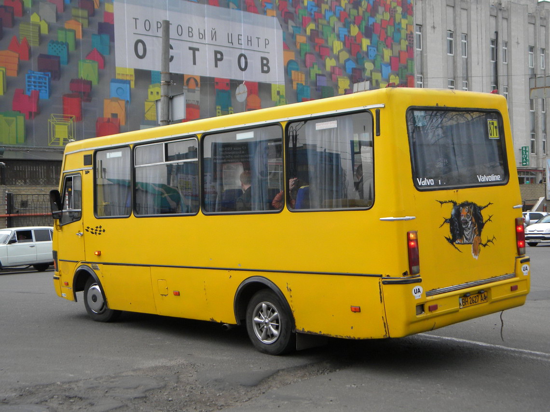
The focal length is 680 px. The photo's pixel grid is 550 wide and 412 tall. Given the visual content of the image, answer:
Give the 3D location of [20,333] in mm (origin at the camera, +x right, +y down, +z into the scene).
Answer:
(-3619, 1815, 9617)

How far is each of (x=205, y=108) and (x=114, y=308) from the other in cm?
2918

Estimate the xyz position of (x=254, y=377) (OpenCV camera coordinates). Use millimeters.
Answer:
(-210, 1718, 6777)

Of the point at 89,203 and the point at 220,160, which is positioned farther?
the point at 89,203

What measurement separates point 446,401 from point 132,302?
5416 millimetres

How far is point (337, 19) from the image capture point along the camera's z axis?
1768 inches

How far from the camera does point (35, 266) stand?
2453 centimetres

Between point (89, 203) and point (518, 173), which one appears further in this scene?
point (518, 173)

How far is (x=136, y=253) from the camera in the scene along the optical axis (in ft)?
31.7

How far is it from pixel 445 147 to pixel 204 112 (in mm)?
32249

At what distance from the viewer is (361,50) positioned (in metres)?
46.5

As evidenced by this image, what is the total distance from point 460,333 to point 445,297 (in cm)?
240

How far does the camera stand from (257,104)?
135 feet

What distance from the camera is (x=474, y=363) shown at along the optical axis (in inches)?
283

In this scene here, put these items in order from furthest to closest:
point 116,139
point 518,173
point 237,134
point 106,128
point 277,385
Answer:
1. point 518,173
2. point 106,128
3. point 116,139
4. point 237,134
5. point 277,385

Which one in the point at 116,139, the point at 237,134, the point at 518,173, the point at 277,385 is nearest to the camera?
the point at 277,385

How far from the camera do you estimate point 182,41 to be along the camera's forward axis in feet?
123

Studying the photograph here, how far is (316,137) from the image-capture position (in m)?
7.26

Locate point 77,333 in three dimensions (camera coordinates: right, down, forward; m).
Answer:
(-2.82, 1.83, 9.67)

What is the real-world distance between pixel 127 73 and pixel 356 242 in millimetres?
30637

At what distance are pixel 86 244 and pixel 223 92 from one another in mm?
29627

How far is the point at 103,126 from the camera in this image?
34562 mm

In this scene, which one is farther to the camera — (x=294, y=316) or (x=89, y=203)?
(x=89, y=203)
